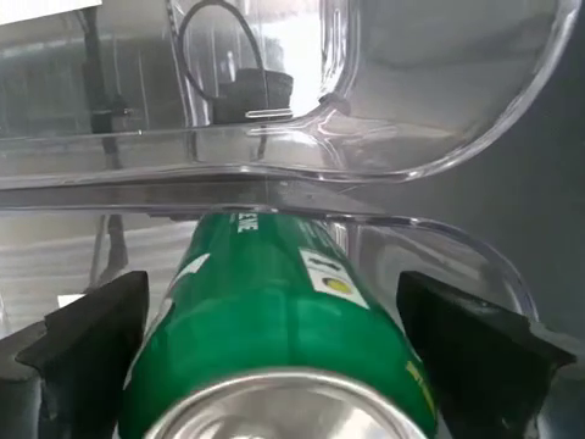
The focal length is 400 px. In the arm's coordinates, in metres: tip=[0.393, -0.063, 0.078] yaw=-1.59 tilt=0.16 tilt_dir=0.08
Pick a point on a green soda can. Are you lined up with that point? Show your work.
Green soda can: at (278, 342)
Where the gripper would land: (273, 287)
Offset right in the image: about -0.002 m
Offset up in the image: about 0.007 m (measured parallel to the ground, though from here the point appears below the landing spot)
Image right, in the arm's axes = (cos(yaw), sin(yaw)) = (cos(-1.59), sin(-1.59)) = (-0.019, -1.000)
Image up, in the arm's axes = (-sin(yaw), cos(yaw)) = (1.000, -0.019)
Move = offset right * image right + offset up * image up = -0.002 * (-0.019, -1.000) + 0.007 * (1.000, -0.019) = (0.007, 0.002) m
New position = tip + move = (0.393, -0.063) + (0.007, 0.002) = (0.400, -0.061) m
Distance to move = sqrt(0.007^2 + 0.002^2) = 0.007 m
Lined up (within 0.02 m)? 0.007 < 0.02, so yes
